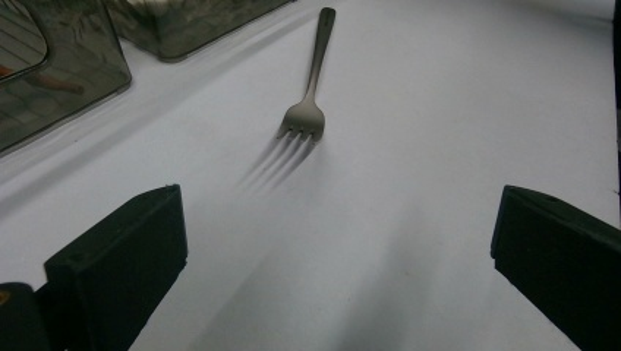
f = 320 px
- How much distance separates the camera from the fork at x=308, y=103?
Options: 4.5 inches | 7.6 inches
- 7.6 inches
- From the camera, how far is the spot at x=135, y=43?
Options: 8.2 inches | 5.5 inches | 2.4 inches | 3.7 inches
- 8.2 inches
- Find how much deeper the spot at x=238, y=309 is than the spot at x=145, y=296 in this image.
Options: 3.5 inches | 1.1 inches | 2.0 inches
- 2.0 inches
